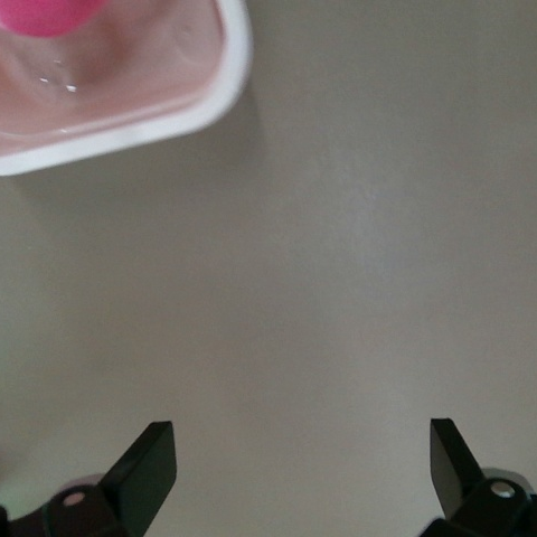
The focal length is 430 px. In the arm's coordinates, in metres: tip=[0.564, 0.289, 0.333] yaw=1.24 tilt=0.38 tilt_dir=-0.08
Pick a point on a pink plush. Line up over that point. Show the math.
Pink plush: at (29, 17)
Spot straight below the gripper: (285, 179)
Error right in the image ≈ -0.171 m
Error up in the image ≈ 0.146 m
Image right, in the arm's axes = (cos(yaw), sin(yaw)) = (cos(1.24), sin(1.24)) = (0.325, 0.946)
Image up, in the arm's axes = (-sin(yaw), cos(yaw)) = (-0.946, 0.325)
Move = error right * image right + error up * image up = -0.171 * (0.325, 0.946) + 0.146 * (-0.946, 0.325) = (-0.194, -0.114) m
Goal = tip + move = (0.564, 0.289) + (-0.194, -0.114) = (0.370, 0.175) m
Length of the move = sqrt((-0.194)^2 + (-0.114)^2) = 0.225 m
Lined up to begin with (within 0.02 m)? 0.225 >= 0.02, so no
